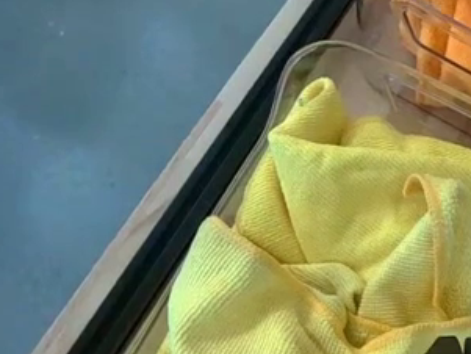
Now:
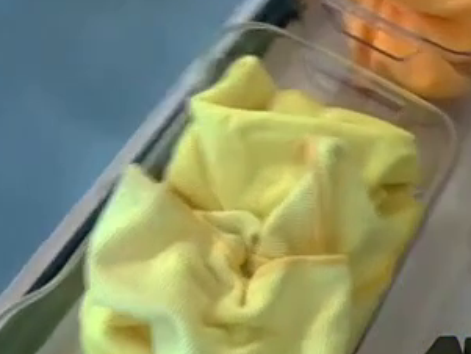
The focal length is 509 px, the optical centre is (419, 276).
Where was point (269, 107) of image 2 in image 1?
[349, 138]
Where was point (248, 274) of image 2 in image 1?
[355, 342]
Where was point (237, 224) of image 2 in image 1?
[331, 280]
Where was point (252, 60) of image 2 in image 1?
[328, 83]
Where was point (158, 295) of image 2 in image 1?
out of view
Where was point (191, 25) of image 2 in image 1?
[155, 22]
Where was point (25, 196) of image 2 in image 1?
out of view
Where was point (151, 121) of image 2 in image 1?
[185, 148]
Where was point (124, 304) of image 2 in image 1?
out of view
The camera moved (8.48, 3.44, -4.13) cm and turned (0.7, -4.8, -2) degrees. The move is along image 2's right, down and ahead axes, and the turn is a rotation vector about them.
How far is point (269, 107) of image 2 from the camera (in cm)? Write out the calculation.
In image 1: (349, 138)
Lens distortion: small
With the camera's turn undone = (349, 138) rotated by (-0.7, 4.8, 2) degrees = (397, 144)
Disparity in x = 397 - 269 = 128 px
Pixels from centre = 397 - 419 = -22 px
Depth = (focal length · move right - pixels from centre · move ahead) / disparity = (509 · 8.48 - (-22) · (-4.13)) / 128 = (4316.32 - 90.86) / 128 = 4225.46 / 128 = 33.0 cm
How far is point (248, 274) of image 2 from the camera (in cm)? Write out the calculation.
In image 1: (355, 342)
Lens distortion: small
With the camera's turn undone = (355, 342) rotated by (-0.7, 4.8, 2) degrees = (396, 346)
Disparity in x = 396 - 248 = 148 px
Pixels from centre = 396 - 419 = -23 px
Depth = (focal length · move right - pixels from centre · move ahead) / disparity = (509 · 8.48 - (-23) · (-4.13)) / 148 = (4316.32 - 94.99) / 148 = 4221.33 / 148 = 28.5 cm
